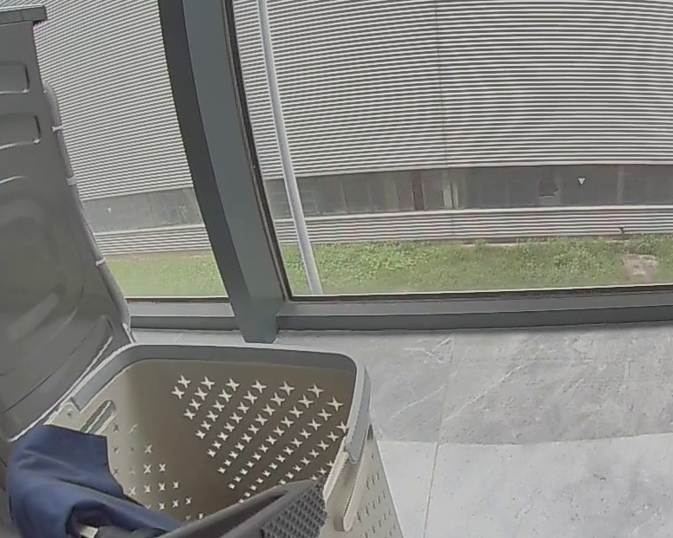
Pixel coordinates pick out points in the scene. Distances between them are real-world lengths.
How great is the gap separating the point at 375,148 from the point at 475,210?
10.65 inches

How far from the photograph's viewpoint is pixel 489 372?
3.014 feet

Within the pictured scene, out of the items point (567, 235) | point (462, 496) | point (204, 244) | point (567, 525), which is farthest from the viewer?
point (204, 244)

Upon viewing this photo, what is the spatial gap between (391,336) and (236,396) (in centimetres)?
57.9

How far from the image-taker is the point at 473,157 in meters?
0.954

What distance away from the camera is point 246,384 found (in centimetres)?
58.9

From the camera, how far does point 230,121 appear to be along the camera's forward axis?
104.1cm

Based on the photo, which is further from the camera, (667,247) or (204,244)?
(204,244)

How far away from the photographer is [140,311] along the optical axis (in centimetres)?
143.6

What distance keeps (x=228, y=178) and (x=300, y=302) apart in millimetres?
391

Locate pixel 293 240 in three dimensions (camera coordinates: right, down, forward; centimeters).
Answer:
(-11.2, -7.3, 121.1)

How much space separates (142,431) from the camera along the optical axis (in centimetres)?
63.5

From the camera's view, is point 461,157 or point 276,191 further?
point 276,191

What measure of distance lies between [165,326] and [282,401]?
0.925 m

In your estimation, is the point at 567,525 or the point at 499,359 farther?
the point at 499,359

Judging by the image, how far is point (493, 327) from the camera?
1043 millimetres

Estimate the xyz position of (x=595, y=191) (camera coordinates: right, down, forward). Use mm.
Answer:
(568, -179, 889)

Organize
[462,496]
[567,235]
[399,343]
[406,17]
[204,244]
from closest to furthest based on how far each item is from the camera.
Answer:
[462,496], [406,17], [567,235], [399,343], [204,244]

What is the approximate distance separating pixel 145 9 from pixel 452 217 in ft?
2.926

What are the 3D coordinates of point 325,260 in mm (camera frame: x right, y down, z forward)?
(-30, -22, 1209)

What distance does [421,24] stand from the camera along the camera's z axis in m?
0.861

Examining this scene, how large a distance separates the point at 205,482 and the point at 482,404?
0.515m

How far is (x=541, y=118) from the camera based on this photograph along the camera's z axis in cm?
86.0
